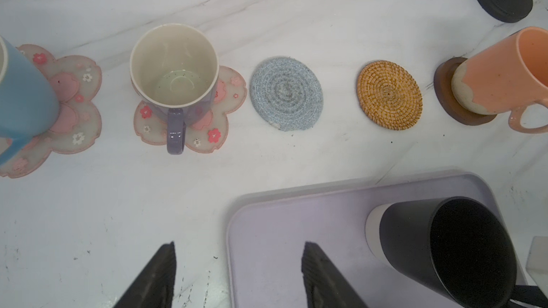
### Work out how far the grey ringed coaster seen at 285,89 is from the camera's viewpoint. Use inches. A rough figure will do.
14 inches

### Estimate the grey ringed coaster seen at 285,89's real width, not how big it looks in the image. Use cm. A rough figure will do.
11 centimeters

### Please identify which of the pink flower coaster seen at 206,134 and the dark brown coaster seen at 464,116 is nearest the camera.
the pink flower coaster

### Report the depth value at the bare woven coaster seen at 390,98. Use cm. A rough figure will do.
37 centimeters

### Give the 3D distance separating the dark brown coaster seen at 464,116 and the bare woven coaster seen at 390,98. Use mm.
120 millimeters

